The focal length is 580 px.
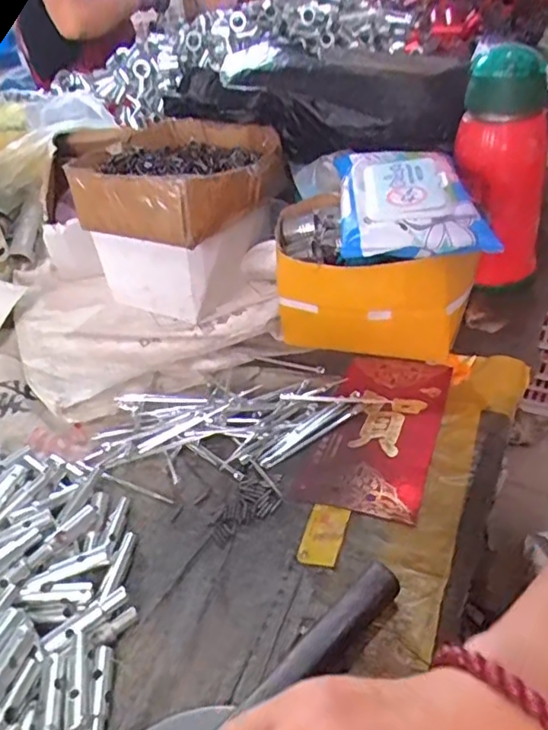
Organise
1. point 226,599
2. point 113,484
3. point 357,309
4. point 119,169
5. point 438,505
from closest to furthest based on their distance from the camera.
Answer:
point 226,599, point 438,505, point 113,484, point 357,309, point 119,169

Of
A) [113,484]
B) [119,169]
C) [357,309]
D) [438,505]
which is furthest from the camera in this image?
[119,169]

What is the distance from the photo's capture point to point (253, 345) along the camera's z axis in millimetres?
557

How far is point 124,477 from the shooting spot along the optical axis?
43.4 cm

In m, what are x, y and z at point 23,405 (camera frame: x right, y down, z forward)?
(-0.219, 0.036, 0.505)

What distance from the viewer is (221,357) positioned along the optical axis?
0.54 meters

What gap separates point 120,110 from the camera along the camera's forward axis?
99.9 cm

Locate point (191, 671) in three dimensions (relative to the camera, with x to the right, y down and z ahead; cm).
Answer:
(-4.4, 16.4, 31.1)

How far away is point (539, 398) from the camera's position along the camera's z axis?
1293mm

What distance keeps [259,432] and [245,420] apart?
1.6 cm

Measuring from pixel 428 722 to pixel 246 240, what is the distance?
482mm

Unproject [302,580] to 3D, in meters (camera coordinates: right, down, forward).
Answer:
(0.017, 0.130, 0.347)

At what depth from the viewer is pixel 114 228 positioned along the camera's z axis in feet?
1.75

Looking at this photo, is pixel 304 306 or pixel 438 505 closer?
pixel 438 505

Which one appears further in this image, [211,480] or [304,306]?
[304,306]

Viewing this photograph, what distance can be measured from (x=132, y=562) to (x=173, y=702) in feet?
0.31

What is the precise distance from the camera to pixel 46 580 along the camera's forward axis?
13.72 inches

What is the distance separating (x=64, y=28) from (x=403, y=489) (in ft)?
4.91

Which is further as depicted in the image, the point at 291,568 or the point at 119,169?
the point at 119,169

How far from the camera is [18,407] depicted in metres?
0.50

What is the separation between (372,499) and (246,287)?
31.9cm

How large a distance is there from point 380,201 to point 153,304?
0.27 m

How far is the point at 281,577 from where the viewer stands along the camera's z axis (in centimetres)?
35.2
